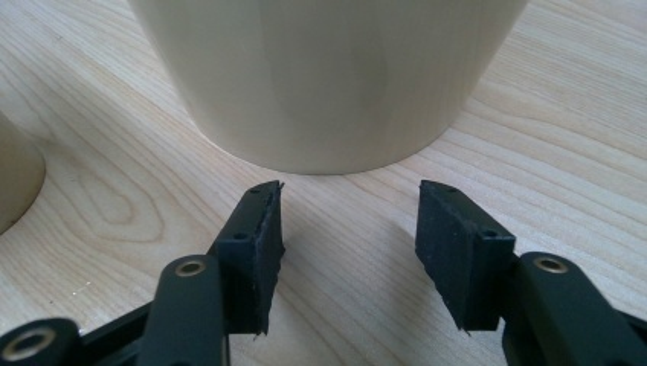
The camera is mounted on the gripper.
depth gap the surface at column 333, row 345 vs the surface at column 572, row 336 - 4.6 centimeters
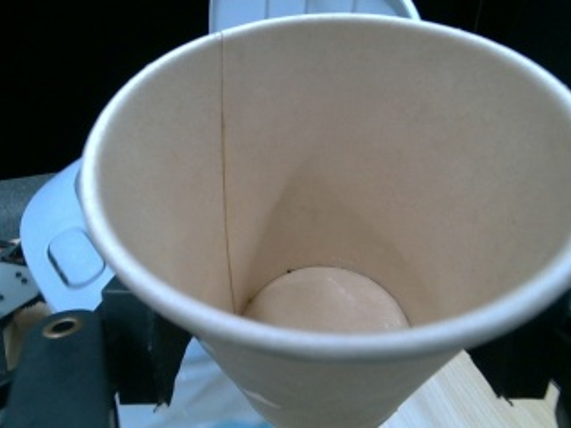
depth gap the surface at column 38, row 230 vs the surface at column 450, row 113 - 13.3 centimeters
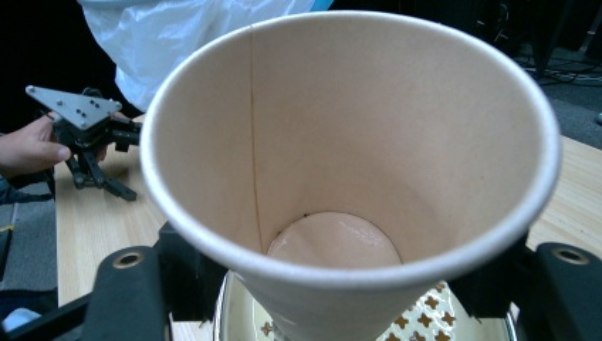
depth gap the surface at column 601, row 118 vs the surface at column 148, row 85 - 104.9 centimeters
